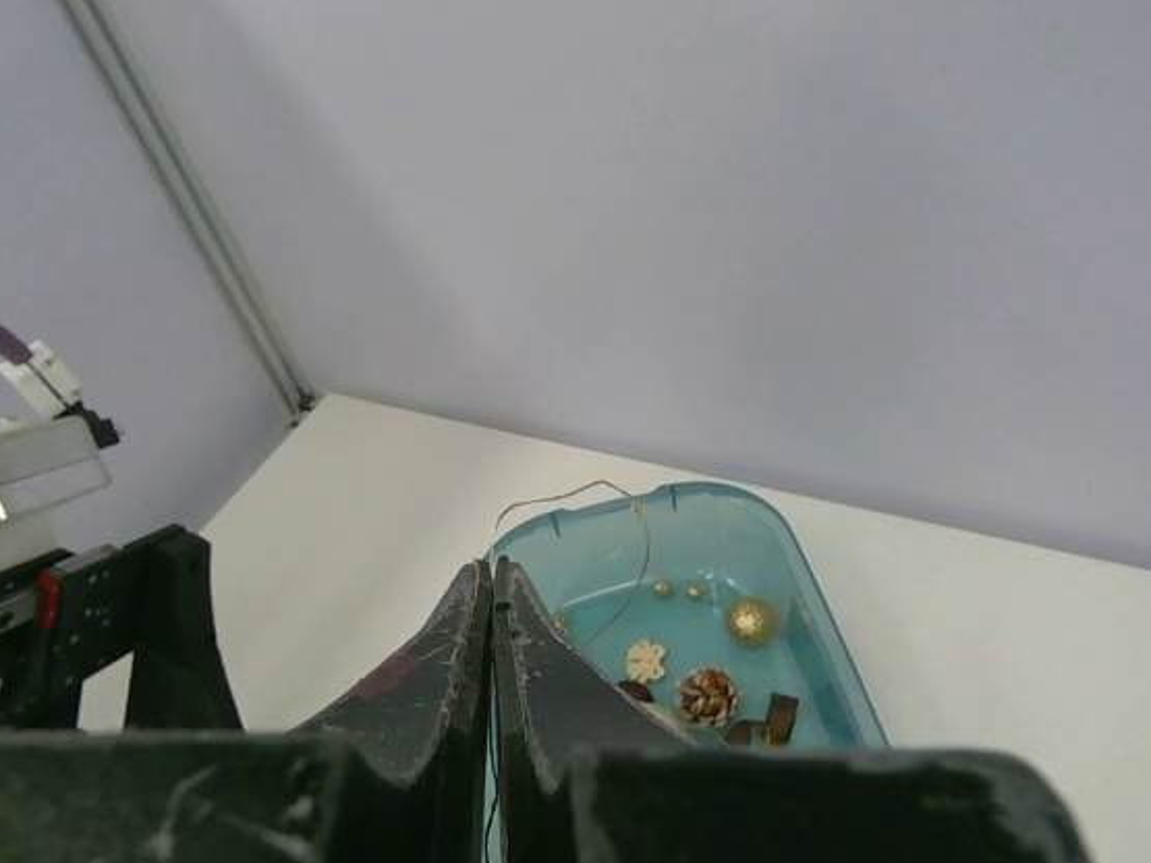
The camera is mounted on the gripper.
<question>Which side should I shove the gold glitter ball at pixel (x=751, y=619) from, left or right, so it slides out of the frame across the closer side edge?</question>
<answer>left</answer>
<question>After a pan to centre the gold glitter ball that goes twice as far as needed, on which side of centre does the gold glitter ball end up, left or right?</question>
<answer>left</answer>
